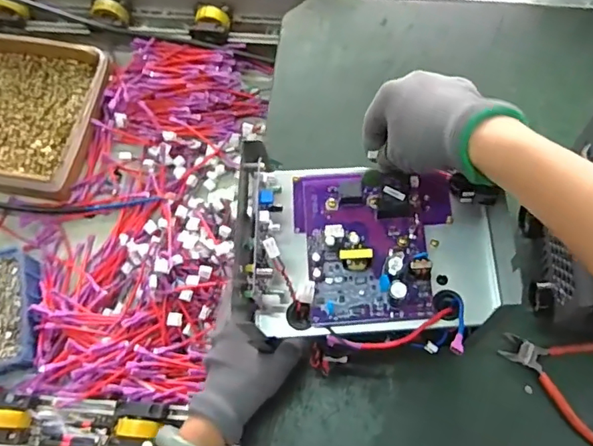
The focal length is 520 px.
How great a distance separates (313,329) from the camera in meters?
0.422

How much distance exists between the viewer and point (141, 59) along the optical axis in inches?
30.84

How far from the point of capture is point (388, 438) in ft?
1.650

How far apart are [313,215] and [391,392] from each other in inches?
8.34

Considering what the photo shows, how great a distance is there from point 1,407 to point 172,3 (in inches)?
22.49

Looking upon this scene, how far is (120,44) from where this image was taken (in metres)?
0.828

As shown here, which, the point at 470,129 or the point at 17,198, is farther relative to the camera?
the point at 17,198

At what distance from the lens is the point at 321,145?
0.628 meters

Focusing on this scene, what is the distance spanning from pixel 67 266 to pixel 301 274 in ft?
1.351

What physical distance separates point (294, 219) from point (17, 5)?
633 millimetres

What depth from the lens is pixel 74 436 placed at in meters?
0.587

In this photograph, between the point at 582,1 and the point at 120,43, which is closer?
the point at 582,1

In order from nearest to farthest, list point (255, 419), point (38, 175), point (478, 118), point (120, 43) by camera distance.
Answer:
1. point (478, 118)
2. point (255, 419)
3. point (38, 175)
4. point (120, 43)

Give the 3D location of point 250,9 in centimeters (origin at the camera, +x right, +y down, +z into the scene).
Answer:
(-6.0, -30.6, 78.7)

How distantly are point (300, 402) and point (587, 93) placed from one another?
513mm

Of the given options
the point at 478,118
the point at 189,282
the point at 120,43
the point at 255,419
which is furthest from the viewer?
the point at 120,43

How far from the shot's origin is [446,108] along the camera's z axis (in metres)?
0.344

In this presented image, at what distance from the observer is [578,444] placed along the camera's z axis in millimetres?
483

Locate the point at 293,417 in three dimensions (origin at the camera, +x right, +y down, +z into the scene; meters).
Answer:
(-0.001, 0.200, 0.523)

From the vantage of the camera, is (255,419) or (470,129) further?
(255,419)

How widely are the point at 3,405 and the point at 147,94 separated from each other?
16.84 inches

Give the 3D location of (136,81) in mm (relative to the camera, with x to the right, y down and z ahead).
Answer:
(-219, -196, 781)

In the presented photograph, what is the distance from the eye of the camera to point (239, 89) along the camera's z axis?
774 millimetres
